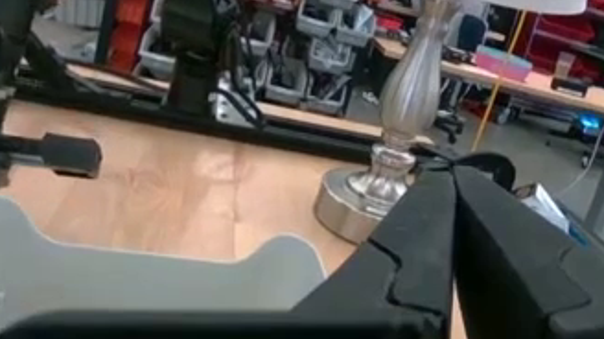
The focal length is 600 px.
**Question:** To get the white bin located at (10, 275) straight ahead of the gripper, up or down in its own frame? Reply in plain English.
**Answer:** Go down.

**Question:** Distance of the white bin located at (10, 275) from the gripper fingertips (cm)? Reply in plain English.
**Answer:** 30.3 centimetres from the fingertips.

